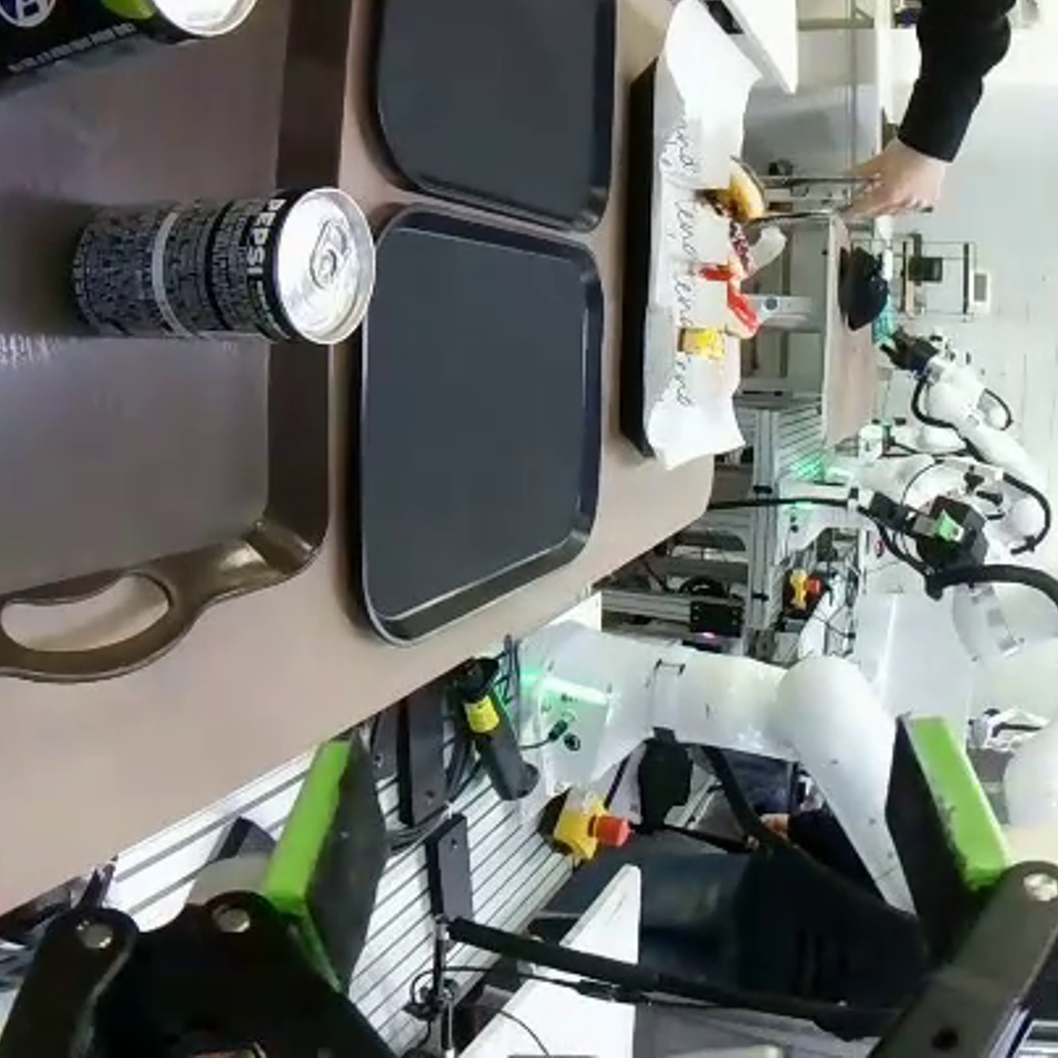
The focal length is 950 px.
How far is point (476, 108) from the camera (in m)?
0.591
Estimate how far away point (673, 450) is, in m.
0.929
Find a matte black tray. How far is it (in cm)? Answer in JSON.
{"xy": [484, 324], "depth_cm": 63.7}
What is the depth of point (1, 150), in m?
0.273
